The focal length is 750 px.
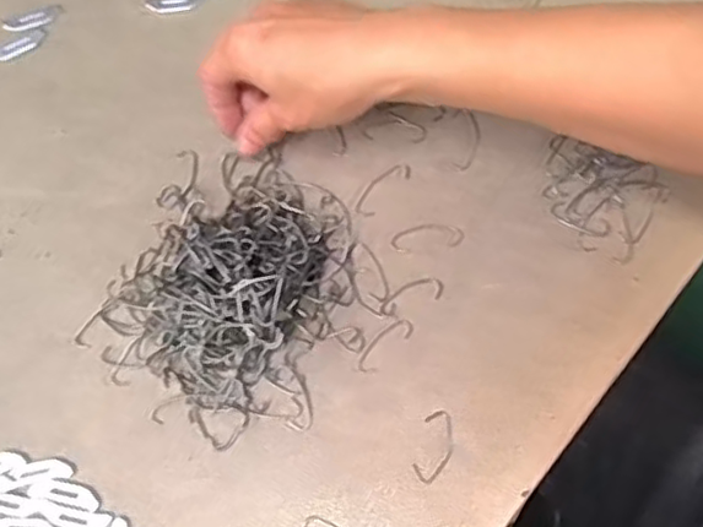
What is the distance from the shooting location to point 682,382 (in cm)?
46.4

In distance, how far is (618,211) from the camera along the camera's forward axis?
1.320ft

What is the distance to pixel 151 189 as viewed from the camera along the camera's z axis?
44.4 centimetres

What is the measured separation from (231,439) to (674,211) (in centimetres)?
26.8

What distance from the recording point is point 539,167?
1.367ft

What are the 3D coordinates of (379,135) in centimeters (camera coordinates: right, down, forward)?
(1.7, -7.4, 43.6)

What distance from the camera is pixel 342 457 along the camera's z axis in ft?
1.26

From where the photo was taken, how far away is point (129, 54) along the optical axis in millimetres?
474

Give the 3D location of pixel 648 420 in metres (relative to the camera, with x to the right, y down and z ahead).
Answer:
(0.187, 0.099, 0.456)

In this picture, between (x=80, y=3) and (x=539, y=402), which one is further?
(x=80, y=3)

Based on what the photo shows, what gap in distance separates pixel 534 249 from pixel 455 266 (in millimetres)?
44

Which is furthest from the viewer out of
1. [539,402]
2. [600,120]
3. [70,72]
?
[70,72]

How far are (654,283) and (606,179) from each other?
0.210 feet

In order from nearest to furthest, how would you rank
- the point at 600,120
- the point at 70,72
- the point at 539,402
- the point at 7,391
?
the point at 600,120 < the point at 539,402 < the point at 7,391 < the point at 70,72

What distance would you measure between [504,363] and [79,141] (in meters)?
0.28

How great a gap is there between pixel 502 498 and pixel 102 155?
0.30 m

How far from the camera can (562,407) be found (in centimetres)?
37.5

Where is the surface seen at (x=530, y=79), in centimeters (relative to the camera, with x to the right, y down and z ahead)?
(7.6, -7.9, 31.4)

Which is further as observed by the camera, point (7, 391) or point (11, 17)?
point (11, 17)

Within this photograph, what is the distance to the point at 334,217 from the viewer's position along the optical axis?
42.2cm

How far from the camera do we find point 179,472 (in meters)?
0.39

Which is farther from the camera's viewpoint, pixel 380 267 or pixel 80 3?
pixel 80 3

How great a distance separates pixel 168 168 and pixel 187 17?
102 mm
